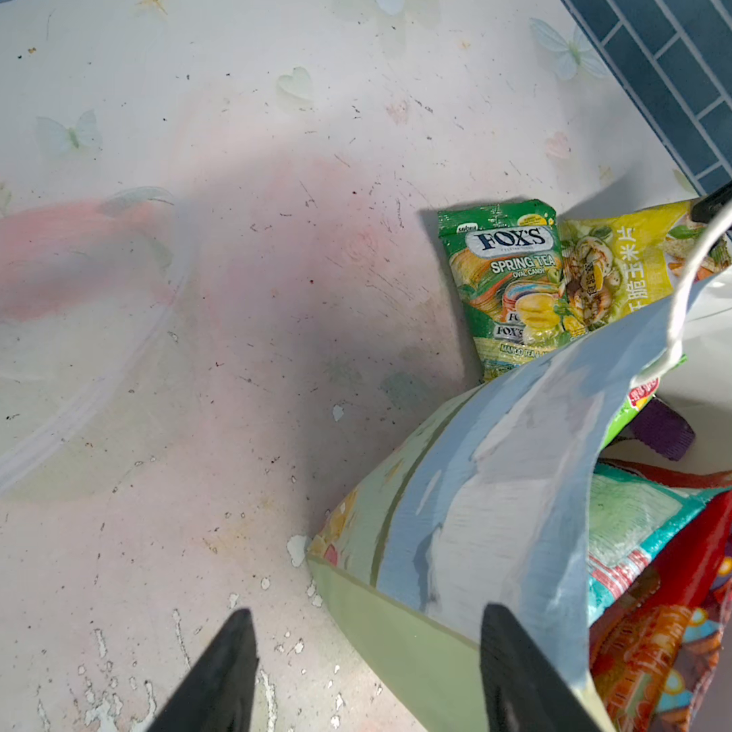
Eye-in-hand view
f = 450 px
I need to move sideways to line up with the green packet located at (502, 238), and the move is 0.123 metres right.
The forward distance from the fingertips along the approach axis to the green packet located at (502, 238) is 0.355 metres.
